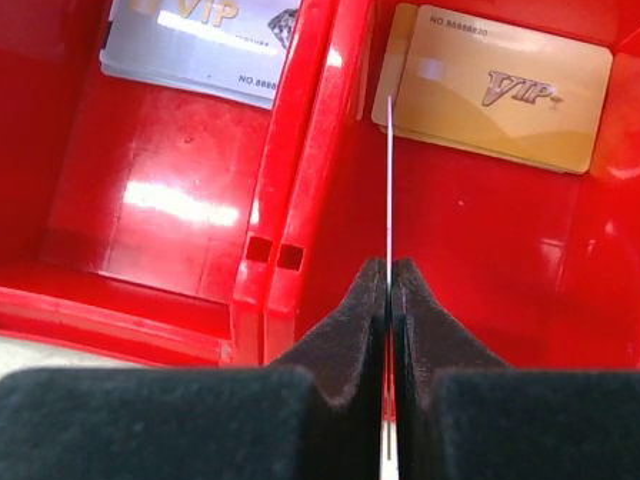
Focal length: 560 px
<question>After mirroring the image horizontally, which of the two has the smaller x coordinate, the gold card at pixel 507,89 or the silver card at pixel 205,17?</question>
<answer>the gold card</answer>
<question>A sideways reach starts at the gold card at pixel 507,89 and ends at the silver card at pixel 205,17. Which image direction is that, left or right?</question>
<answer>left</answer>
